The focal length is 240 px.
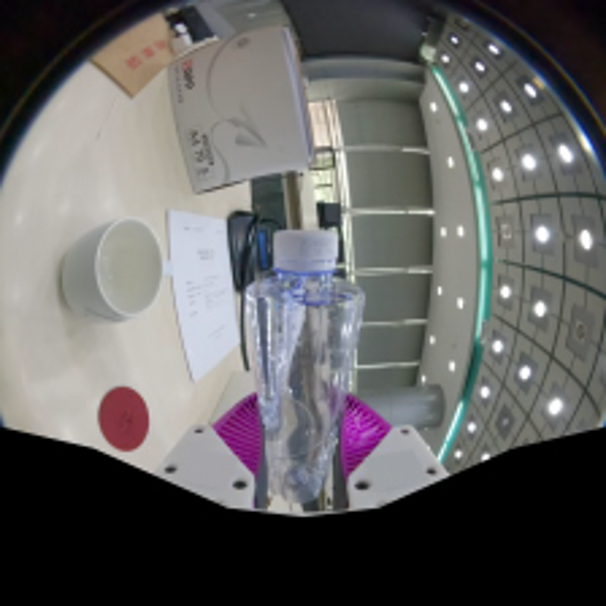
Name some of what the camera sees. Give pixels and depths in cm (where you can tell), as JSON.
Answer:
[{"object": "clear plastic water bottle", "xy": [304, 366]}, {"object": "white box", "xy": [234, 104]}, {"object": "white cup", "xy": [112, 266], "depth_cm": 17.8}, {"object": "lit curved panel", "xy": [531, 217]}]

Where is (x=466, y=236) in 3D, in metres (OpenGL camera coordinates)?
(2.626, 1.053, -3.047)

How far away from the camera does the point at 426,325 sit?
5.539 metres

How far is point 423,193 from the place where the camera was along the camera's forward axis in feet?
13.966

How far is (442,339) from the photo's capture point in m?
4.385

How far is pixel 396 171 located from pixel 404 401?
15.631ft

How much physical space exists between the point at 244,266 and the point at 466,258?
386.5cm

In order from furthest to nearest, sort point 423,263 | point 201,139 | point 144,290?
1. point 423,263
2. point 201,139
3. point 144,290

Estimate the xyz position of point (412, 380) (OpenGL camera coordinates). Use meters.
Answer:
(3.210, -2.327, -6.230)

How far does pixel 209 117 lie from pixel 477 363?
4.308 m

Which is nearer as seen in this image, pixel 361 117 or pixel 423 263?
pixel 361 117

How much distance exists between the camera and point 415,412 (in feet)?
13.171

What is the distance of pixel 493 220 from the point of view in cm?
218.5

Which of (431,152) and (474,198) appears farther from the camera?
(431,152)

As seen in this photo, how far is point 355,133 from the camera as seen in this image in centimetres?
389.9

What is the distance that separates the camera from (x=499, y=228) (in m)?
2.078

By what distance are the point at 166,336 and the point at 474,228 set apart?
12.664 feet

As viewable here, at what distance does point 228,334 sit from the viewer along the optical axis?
1.667 ft
